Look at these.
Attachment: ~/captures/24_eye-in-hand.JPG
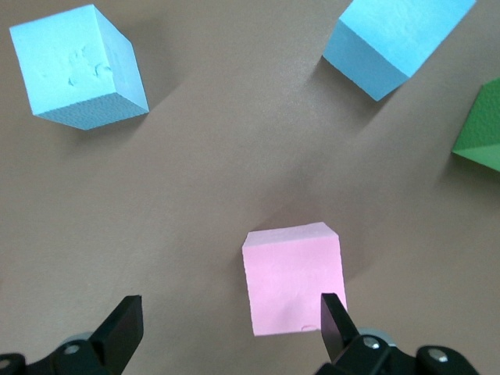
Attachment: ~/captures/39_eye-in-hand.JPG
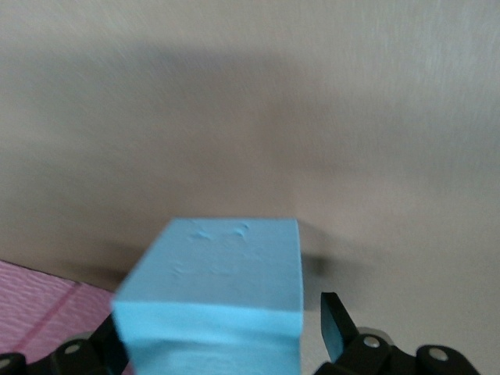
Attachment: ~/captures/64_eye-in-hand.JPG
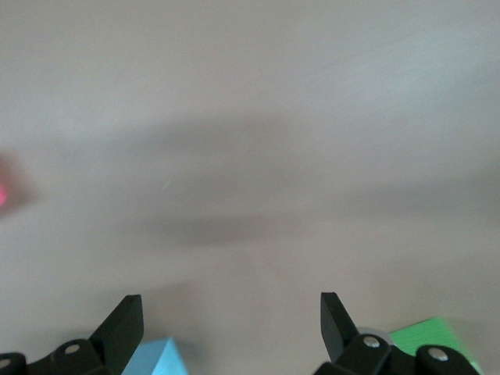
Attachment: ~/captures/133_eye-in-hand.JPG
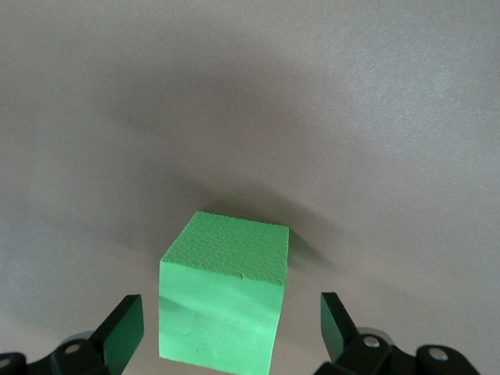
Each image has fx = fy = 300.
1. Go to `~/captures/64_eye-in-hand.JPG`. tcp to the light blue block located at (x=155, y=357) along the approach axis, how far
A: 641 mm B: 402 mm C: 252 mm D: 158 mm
D
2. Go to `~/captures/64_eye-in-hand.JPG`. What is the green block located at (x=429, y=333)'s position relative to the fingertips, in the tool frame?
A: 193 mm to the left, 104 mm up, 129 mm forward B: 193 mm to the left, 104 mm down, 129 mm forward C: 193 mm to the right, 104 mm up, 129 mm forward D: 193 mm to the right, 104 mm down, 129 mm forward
D
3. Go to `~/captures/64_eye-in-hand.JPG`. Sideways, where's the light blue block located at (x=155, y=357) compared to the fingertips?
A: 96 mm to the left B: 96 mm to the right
A
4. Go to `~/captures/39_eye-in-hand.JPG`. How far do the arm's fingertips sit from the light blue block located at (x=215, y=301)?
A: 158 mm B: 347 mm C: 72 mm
C
